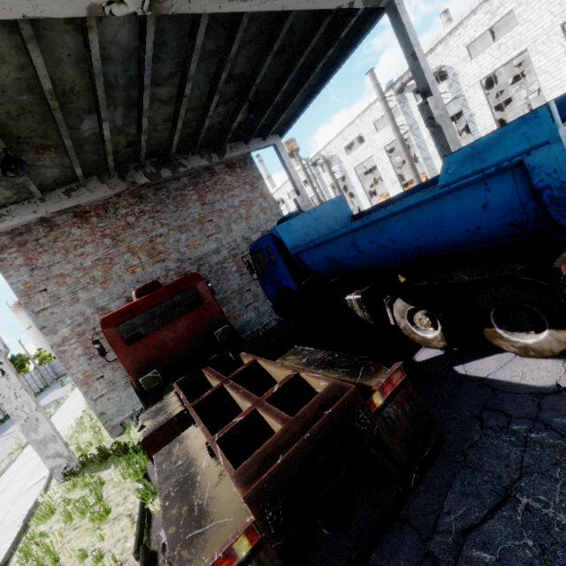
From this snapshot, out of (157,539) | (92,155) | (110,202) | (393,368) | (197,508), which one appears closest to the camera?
(197,508)

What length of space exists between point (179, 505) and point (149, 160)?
1131cm

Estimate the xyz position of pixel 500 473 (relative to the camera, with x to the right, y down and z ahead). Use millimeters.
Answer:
(2356, 2060, 3059)

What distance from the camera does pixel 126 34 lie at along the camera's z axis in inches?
229

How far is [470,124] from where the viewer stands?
2238 centimetres

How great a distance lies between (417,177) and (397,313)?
25009 millimetres

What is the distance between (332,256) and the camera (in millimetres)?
6879

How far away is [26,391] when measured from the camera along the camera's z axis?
8492 millimetres

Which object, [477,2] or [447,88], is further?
[447,88]

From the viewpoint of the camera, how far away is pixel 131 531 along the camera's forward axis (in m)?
5.05

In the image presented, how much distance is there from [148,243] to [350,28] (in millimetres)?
10001

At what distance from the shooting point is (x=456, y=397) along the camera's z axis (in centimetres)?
428

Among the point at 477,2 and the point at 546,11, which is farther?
the point at 477,2

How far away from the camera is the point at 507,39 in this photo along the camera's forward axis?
1870 cm

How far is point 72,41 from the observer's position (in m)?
5.32

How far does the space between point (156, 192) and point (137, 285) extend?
152 inches

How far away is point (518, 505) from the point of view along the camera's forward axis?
2.70m

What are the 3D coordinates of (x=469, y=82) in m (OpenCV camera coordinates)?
(13.96, -15.02, 21.22)

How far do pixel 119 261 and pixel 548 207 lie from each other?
1179 centimetres

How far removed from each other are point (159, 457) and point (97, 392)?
7.70 m

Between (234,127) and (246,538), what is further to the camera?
(234,127)

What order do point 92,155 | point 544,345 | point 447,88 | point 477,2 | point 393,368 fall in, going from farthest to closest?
point 447,88 > point 477,2 > point 92,155 > point 544,345 > point 393,368

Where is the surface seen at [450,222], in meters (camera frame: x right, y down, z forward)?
(2.59, -0.94, 4.37)
